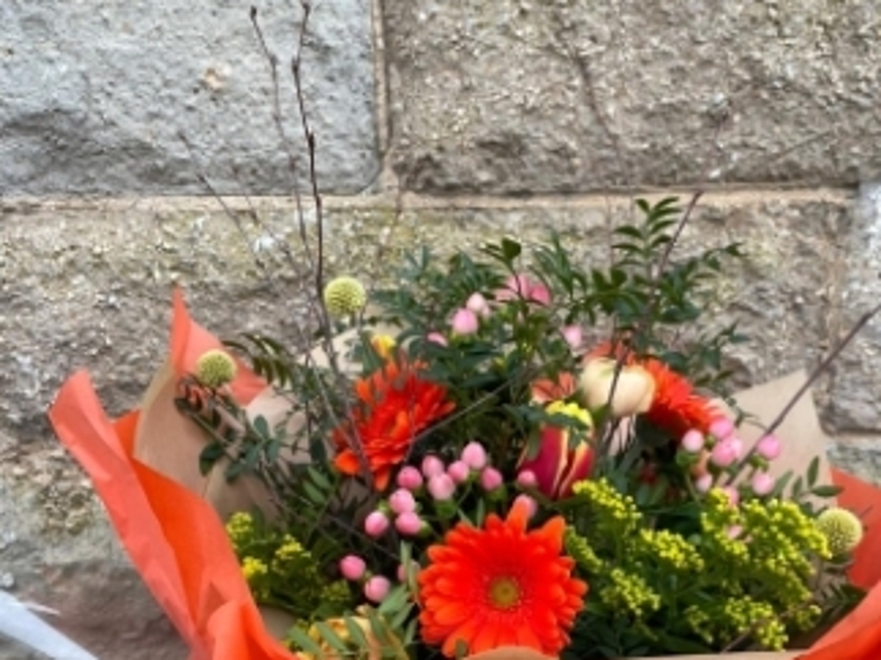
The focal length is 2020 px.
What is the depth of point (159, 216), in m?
1.36
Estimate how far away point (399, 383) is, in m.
1.08
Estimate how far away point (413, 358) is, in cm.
106.8
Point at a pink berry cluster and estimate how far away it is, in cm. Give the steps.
Pixel: (424, 505)
Edges: (345, 576), (484, 451)
Size in the image = sqrt((484 - 345)^2 + (576 - 451)^2) = 187 px
True size: about 9.6 cm
Depth = focal length * true size / size in the image = 2020 * 9.6 / 187 = 103.7 cm
